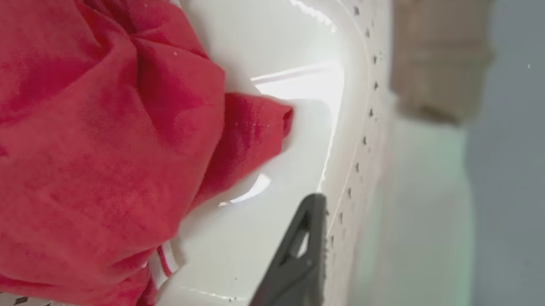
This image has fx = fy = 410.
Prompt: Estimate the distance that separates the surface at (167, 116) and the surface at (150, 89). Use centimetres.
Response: 1.8 cm.

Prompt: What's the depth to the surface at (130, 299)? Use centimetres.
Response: 28.5 cm.

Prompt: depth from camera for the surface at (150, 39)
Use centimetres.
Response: 26.0 cm.

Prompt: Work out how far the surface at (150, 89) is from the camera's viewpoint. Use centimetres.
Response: 26.1 cm.

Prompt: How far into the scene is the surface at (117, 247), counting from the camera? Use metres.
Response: 0.250 m.

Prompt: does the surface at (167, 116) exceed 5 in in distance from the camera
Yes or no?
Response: Yes.

